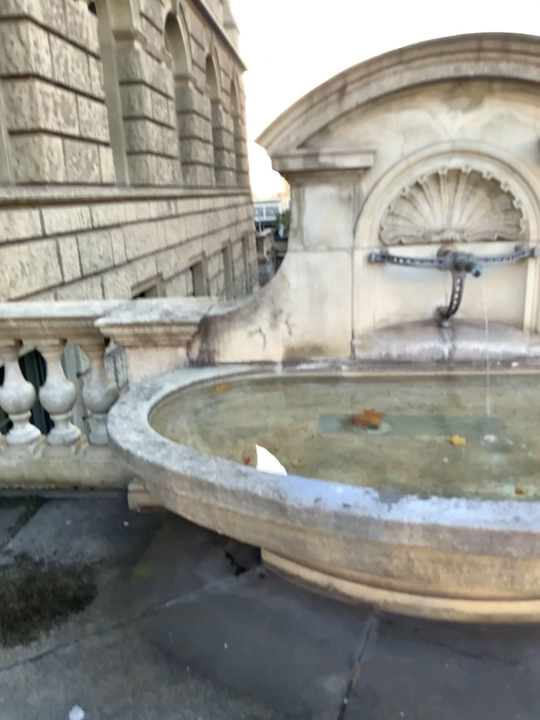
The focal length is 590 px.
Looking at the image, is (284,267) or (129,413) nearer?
(129,413)

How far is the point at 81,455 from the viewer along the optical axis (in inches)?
135

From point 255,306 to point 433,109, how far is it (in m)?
1.21

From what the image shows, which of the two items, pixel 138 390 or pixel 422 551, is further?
pixel 138 390

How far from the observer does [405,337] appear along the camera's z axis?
9.60ft

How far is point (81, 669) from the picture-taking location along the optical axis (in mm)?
2105

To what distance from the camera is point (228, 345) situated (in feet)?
9.83

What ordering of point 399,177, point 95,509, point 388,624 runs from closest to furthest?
point 388,624 → point 399,177 → point 95,509

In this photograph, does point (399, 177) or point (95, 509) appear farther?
point (95, 509)

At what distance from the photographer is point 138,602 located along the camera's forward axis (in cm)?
244

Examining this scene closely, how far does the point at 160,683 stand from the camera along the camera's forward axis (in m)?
2.03

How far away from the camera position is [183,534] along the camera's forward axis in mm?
2902

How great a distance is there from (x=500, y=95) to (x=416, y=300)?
0.97 meters

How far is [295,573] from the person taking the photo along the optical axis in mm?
2529

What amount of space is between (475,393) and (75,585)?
6.75 ft

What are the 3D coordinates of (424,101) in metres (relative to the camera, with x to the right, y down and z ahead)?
(0.68, -1.10, 2.59)

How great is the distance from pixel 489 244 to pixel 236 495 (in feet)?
5.87

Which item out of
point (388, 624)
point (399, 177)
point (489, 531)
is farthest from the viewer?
point (399, 177)

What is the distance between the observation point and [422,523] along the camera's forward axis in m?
1.57

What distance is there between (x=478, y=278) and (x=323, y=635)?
1781 millimetres

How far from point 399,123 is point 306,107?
0.44 m

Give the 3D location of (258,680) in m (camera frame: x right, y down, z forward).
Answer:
(-0.03, 1.13, 2.03)

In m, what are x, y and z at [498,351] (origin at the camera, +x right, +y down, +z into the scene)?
(1.10, 0.00, 2.83)
